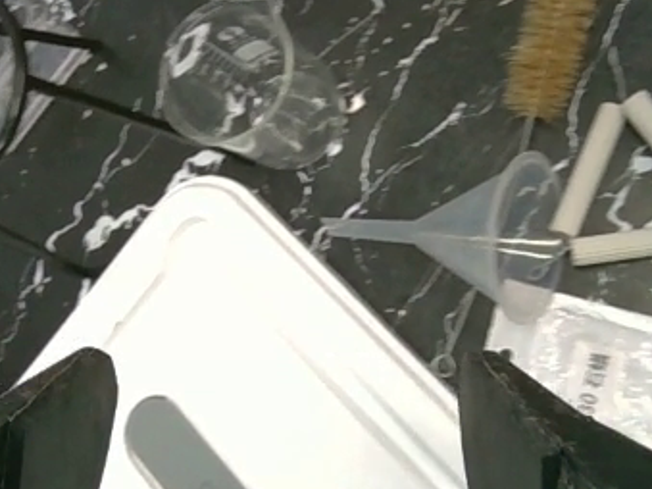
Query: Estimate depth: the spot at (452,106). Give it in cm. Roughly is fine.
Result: Its depth is about 36 centimeters.
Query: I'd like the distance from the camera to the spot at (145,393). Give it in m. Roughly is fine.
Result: That's 0.39 meters.
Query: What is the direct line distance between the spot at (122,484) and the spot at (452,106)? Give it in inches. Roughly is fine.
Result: Around 9 inches.
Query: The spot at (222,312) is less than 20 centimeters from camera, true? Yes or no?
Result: no
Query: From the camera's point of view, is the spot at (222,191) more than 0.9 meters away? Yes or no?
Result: no
